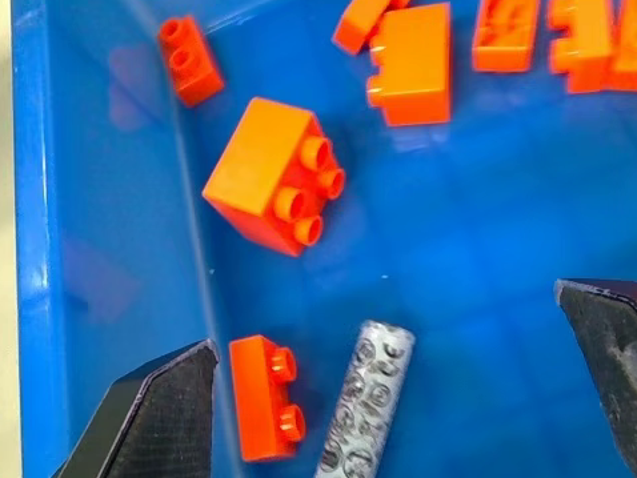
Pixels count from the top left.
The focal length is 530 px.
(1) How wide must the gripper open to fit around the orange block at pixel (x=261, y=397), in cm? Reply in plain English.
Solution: The true width of the orange block at pixel (x=261, y=397) is 1.6 cm.
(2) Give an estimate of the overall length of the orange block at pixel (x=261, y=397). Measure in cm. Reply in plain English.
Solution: The maximum extent of the orange block at pixel (x=261, y=397) is roughly 3.3 cm.
